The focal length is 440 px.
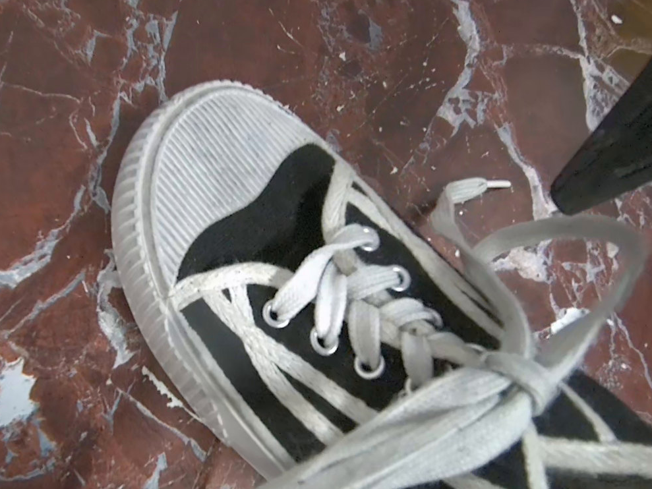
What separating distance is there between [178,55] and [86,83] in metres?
0.045

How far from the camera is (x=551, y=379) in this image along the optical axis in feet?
0.380

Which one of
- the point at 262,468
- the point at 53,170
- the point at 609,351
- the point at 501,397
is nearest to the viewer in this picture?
the point at 501,397

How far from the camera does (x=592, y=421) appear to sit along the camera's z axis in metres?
0.132

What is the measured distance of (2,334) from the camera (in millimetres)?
131

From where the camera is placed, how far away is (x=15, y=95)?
16.2 cm

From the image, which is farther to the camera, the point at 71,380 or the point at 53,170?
the point at 53,170

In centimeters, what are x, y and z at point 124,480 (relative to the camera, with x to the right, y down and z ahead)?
(-6.7, 7.5, 13.3)

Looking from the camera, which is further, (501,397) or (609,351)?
(609,351)

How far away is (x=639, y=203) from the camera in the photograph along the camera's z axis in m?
0.292

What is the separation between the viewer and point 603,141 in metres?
0.136

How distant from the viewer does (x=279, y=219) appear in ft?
0.508

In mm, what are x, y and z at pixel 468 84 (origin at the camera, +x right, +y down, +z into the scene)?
(70, -77, 272)

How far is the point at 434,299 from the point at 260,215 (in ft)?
0.196

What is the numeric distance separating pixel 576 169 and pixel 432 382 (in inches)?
2.67

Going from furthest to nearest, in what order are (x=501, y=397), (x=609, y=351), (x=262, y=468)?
1. (x=609, y=351)
2. (x=262, y=468)
3. (x=501, y=397)

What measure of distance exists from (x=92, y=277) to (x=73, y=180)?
0.039 metres

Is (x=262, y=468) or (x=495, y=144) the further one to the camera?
(x=495, y=144)

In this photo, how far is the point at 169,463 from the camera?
14.2 cm

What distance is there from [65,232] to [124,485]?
89 mm

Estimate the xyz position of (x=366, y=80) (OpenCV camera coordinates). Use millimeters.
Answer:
(17, -76, 244)

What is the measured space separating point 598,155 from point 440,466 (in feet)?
0.277

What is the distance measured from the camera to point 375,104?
0.240 metres
